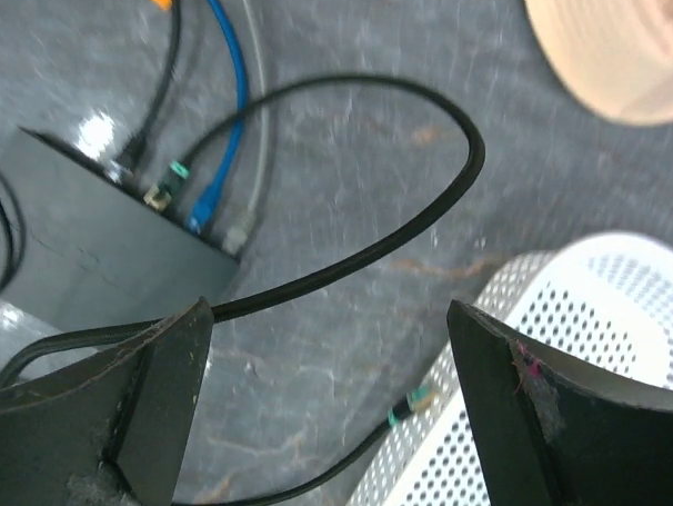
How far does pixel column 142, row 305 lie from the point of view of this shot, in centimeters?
Pixel column 142, row 305 sits about 28.8 centimeters away.
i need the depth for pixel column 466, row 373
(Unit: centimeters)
Roughly 13.1 centimeters from the viewpoint.
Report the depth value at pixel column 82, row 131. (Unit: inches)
About 11.4 inches from the camera.
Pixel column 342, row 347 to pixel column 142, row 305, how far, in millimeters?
150 millimeters
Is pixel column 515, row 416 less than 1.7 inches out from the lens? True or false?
false
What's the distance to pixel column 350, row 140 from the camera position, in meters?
I'd say 0.320 meters.
